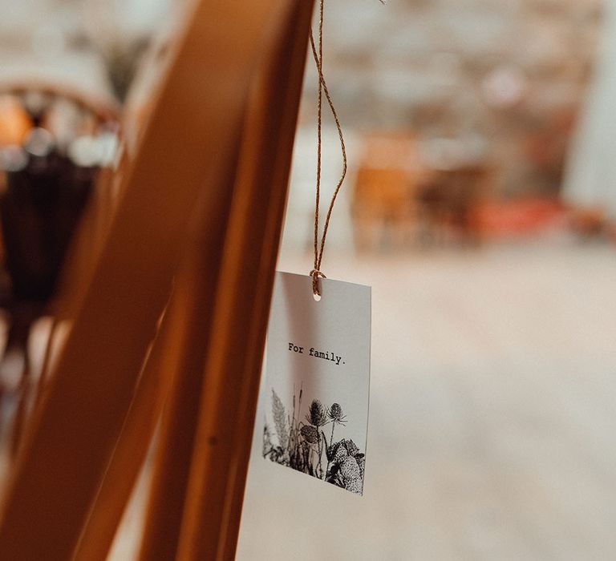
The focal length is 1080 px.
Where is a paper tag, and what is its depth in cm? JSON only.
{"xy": [318, 380], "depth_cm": 46.2}
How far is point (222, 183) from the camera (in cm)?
42.5
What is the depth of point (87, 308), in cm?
38.4
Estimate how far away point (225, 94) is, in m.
0.38
